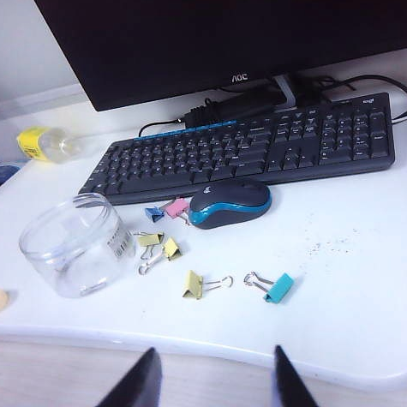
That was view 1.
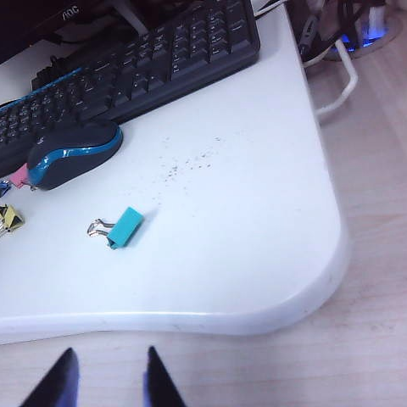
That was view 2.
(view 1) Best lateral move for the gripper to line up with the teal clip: right.
